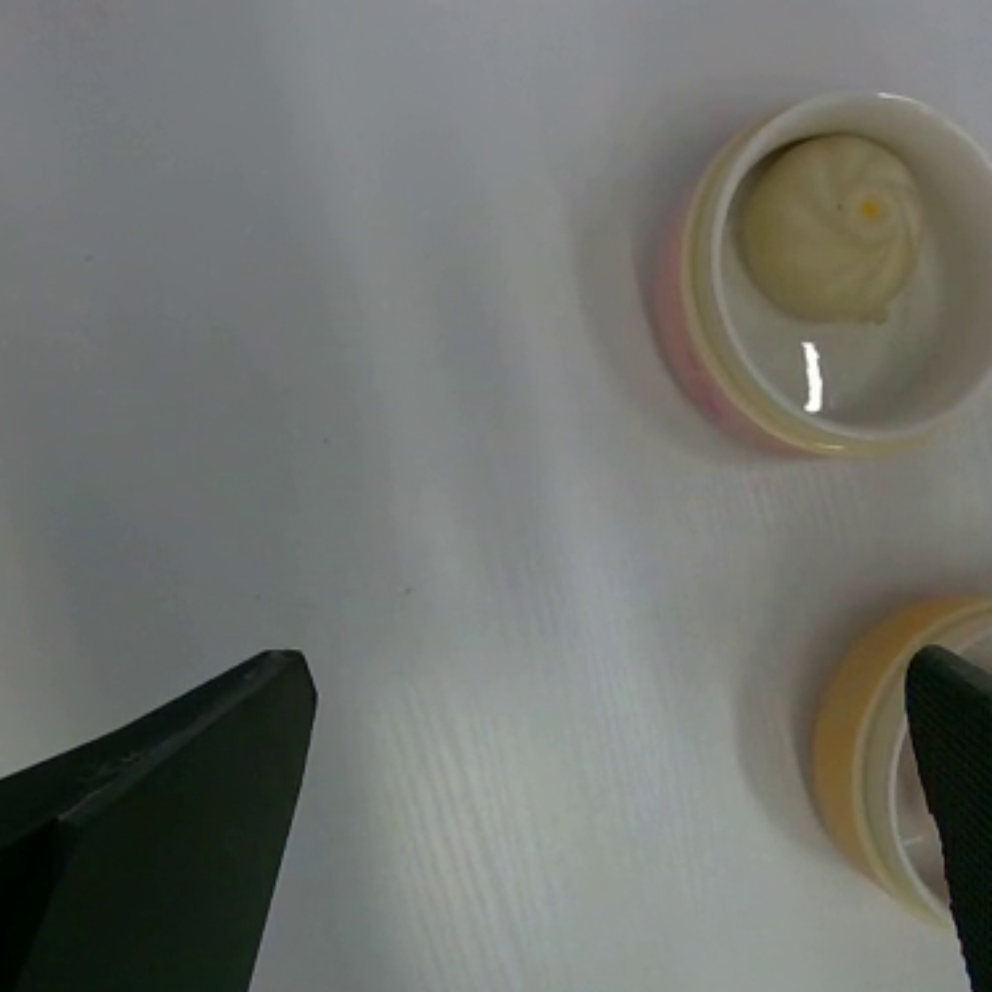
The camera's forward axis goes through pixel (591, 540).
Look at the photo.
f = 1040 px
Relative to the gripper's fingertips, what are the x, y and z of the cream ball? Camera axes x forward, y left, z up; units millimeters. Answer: [172, -76, 118]
